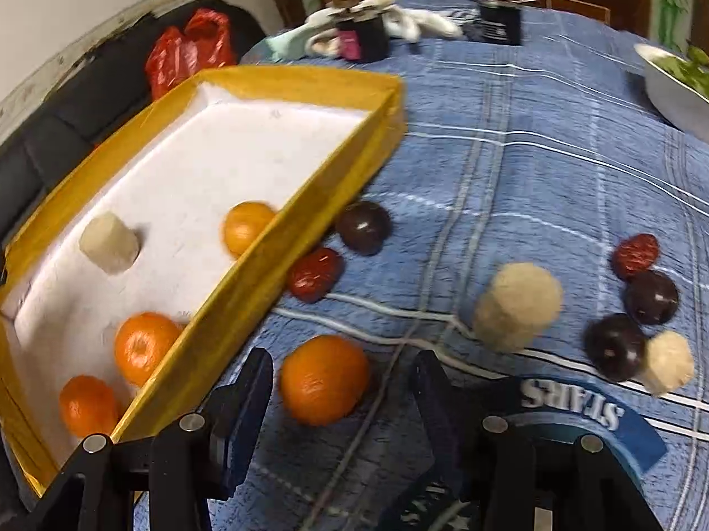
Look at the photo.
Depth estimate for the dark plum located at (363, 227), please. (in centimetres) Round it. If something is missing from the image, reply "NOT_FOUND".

16

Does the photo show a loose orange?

yes

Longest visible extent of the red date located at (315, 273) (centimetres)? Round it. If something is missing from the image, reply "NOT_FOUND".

3

